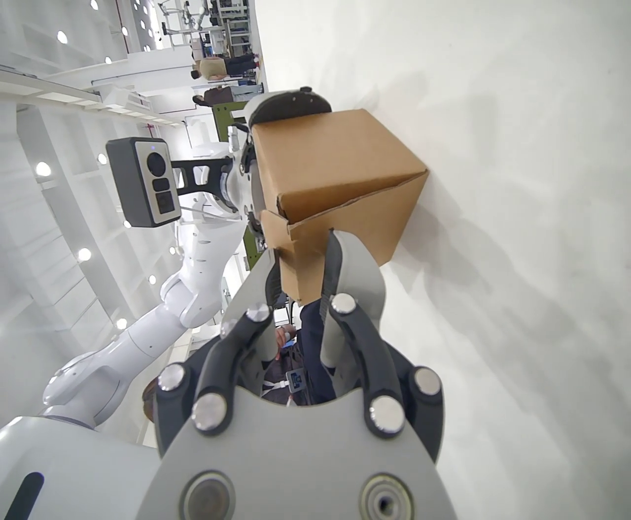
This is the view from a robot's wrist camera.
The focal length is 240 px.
the surface at (x=274, y=119) to the surface at (x=89, y=23) dist ... 7.259 m
the surface at (x=233, y=52) to the surface at (x=364, y=144) dist ... 5.903 m
the surface at (x=146, y=265) to the surface at (x=429, y=327) dist ... 6.516 m
the surface at (x=89, y=23) compared to the surface at (x=429, y=327), nearer ... the surface at (x=429, y=327)
depth at the surface at (x=364, y=144) ... 0.130 m
the surface at (x=233, y=52) distance to camera ... 4.396 m
the surface at (x=146, y=265) range from camera ... 5.387 m
